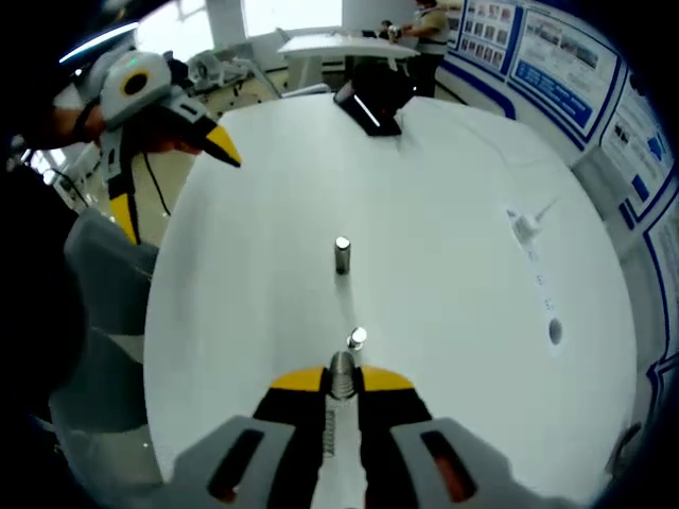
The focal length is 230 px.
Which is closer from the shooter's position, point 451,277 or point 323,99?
point 451,277

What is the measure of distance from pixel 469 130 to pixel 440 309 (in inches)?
19.16

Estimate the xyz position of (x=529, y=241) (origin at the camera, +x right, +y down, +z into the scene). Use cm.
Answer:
(31.6, -3.6, 27.8)

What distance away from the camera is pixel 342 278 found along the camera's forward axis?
24.9 cm

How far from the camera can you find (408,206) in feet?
0.981

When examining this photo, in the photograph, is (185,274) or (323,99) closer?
(185,274)

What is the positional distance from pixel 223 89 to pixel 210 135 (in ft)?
13.630

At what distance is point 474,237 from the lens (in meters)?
0.278

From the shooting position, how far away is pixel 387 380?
85mm

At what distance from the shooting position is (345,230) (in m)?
0.279

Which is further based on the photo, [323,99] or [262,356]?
[323,99]

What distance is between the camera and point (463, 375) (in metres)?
0.197

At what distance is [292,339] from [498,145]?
2.050 feet

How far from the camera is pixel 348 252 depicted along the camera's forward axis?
0.212m

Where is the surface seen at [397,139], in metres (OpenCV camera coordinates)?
(0.106, -0.243, 0.381)

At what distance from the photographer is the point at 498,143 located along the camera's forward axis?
16.51 inches

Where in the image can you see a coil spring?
(340, 376)

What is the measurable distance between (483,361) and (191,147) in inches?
15.74
